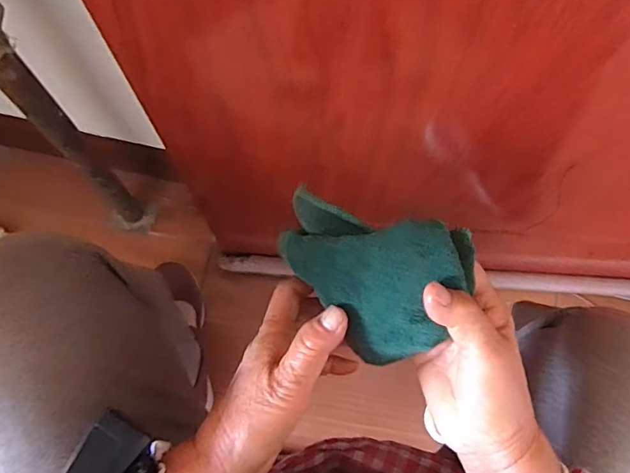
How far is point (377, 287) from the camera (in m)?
0.283
